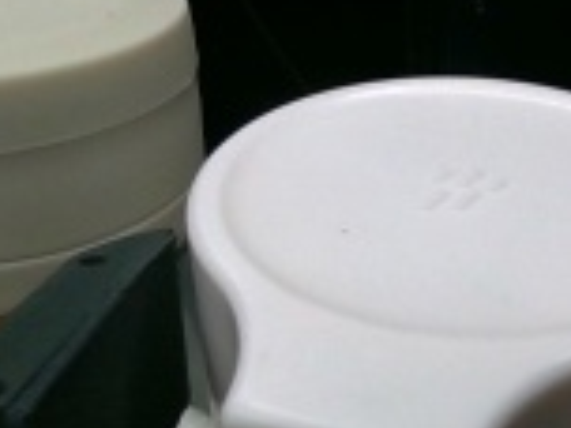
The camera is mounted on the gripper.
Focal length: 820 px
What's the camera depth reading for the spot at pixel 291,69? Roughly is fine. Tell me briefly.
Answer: Close to 1.4 meters.
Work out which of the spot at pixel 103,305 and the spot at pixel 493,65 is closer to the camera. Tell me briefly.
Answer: Closer: the spot at pixel 103,305
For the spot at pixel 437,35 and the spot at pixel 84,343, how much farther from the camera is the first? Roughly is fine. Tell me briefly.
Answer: 1.4 meters more distance.
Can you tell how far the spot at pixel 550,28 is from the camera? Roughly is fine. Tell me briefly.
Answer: Looks like 1.7 meters.
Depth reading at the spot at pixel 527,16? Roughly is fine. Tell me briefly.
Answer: 1.7 meters or so.
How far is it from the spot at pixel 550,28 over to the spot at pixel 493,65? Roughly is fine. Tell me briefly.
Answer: Best guess: 0.2 meters.
